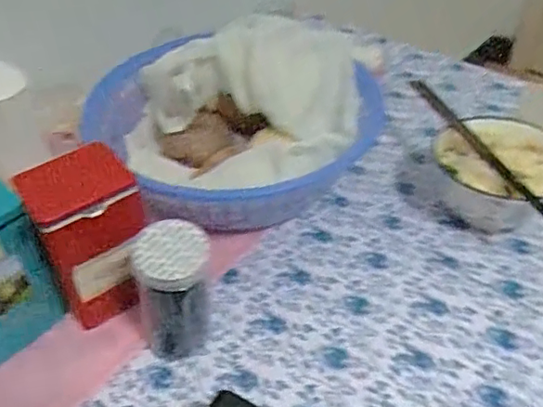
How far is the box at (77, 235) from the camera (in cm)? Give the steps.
Endpoints: (60, 154), (130, 308)
Real size ≈ 14.6 cm
Apparent size = √((130 - 60)² + (308 - 154)²) = 169 px
Focal length ≈ 550 px
Depth = focal length × real size / apparent size = 550 × 14.6 / 169 = 47.5 cm
